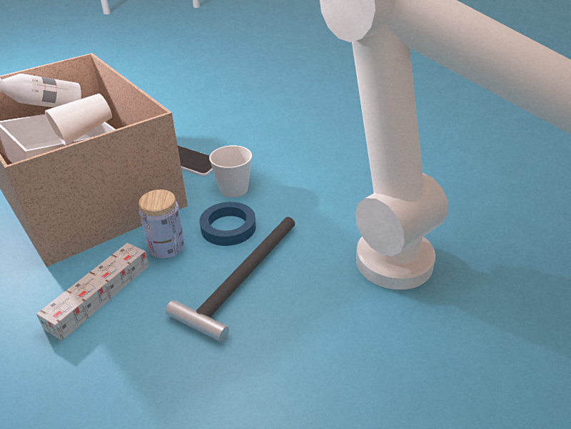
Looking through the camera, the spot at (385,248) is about 86.1 centimeters away.
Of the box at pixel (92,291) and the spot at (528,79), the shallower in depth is the spot at (528,79).
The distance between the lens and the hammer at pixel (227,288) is 87.8 centimeters.
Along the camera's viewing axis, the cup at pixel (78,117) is 100.0 centimeters out.
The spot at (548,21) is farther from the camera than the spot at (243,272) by 110.6 centimeters.
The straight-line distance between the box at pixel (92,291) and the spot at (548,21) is 198.6 centimeters.
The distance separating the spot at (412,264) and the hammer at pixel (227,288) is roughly 32.4 centimeters.
